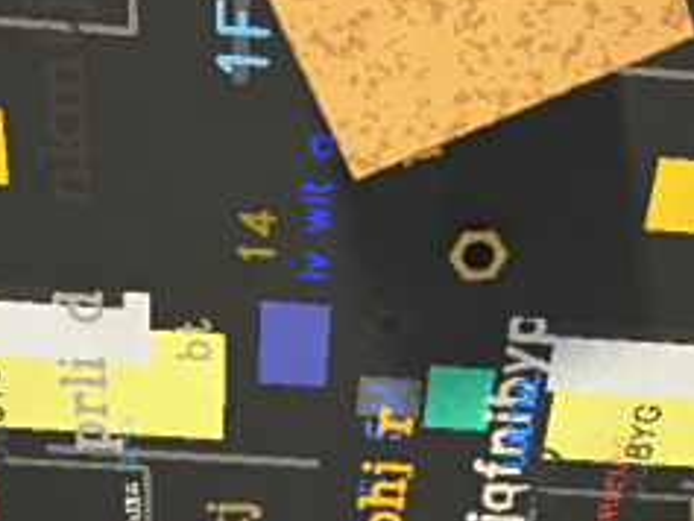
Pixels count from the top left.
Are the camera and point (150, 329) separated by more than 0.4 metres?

No.

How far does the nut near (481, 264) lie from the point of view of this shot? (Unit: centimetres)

Somewhere near 27.7 centimetres.

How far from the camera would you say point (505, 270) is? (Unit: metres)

Approximately 0.283 metres.

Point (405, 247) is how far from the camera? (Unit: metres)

Somewhere near 0.280 metres.

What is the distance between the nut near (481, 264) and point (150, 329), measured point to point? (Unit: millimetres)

It's about 113 millimetres.

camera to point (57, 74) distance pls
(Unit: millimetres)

The depth is 260 millimetres.

